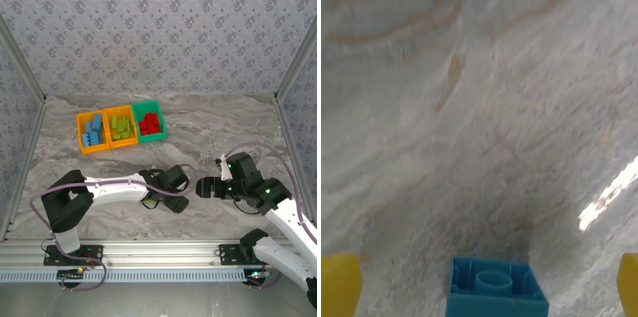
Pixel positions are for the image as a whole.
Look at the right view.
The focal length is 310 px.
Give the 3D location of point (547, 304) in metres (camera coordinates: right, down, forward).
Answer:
(0.021, 0.045, 0.097)

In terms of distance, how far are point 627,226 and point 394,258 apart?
0.097 metres

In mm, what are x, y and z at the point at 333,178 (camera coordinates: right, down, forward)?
(-57, 8, 123)

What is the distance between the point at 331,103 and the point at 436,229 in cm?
6.4

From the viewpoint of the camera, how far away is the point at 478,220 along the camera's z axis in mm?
126

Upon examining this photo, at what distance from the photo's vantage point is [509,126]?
0.409ft

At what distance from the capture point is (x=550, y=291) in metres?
0.129

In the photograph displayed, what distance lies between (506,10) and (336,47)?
68 mm

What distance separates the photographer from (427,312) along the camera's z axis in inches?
5.01

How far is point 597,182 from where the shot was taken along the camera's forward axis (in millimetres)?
128

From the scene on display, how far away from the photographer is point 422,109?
0.123m

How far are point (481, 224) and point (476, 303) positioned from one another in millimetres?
35

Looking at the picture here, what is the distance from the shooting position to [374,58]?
0.121 m

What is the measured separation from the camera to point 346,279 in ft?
0.284
